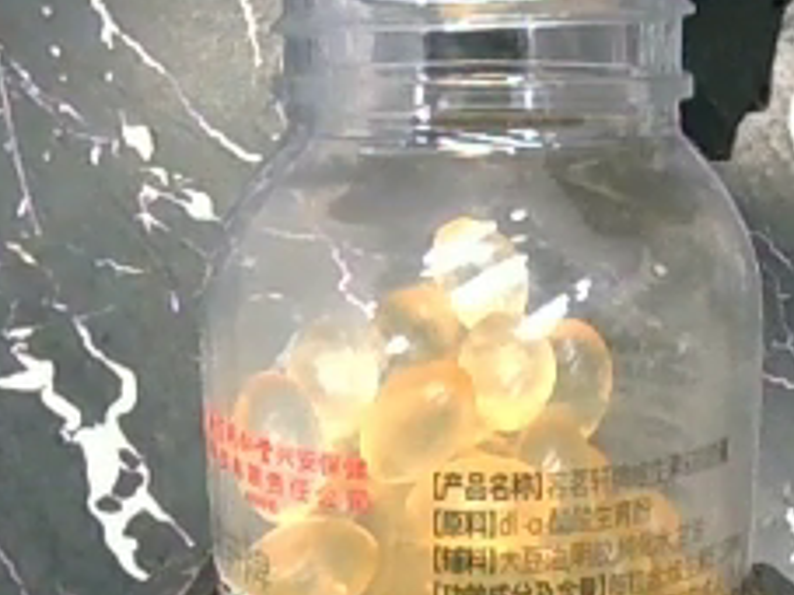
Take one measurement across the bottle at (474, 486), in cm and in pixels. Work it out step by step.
Real span ≈ 4.7 cm
Opposite edges: (211, 486), (750, 486)
Span in the image = 750 − 211 = 539 px
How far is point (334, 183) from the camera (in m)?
0.11
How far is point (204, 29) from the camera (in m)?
0.33
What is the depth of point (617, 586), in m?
0.11
